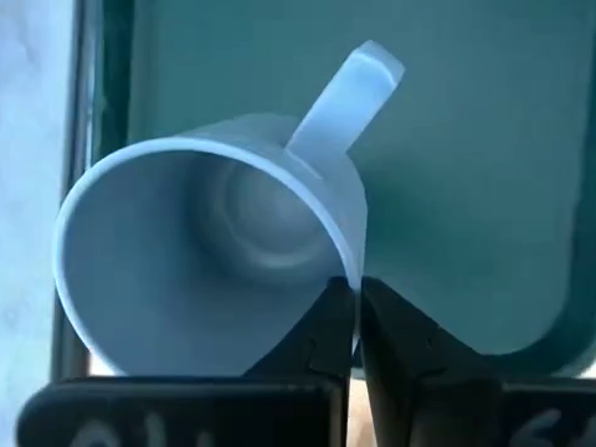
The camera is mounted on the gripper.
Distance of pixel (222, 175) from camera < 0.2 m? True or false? True.
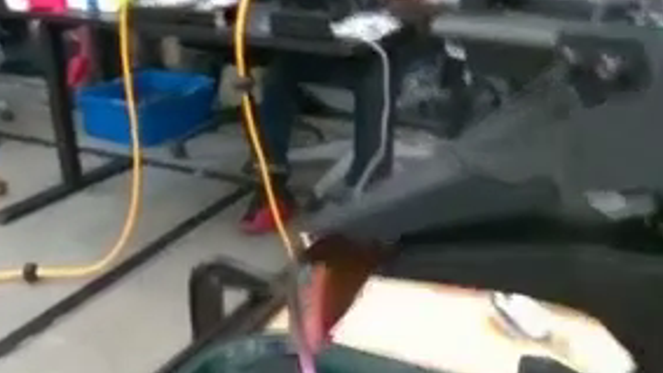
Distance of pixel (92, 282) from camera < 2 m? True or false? False.
